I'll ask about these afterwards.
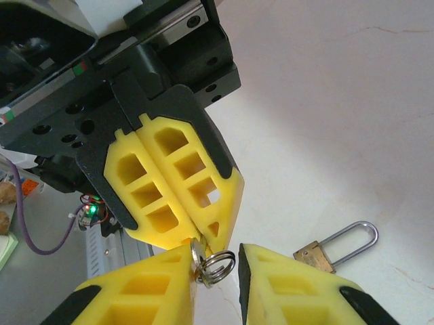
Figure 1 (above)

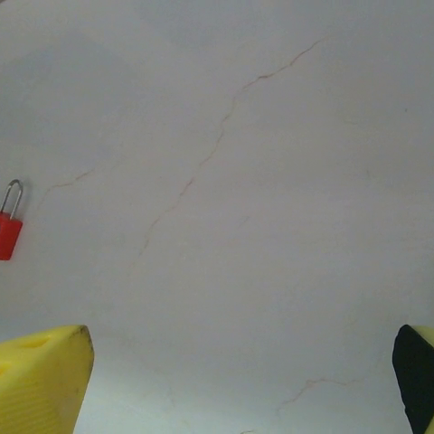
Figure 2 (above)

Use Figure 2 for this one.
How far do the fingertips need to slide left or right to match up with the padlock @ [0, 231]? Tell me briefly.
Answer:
Should be 25.9 centimeters to the left.
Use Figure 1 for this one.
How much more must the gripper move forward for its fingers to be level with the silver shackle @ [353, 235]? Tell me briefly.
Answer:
Around 11.3 centimeters to go.
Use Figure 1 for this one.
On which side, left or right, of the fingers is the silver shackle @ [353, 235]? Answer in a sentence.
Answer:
I'd say right.
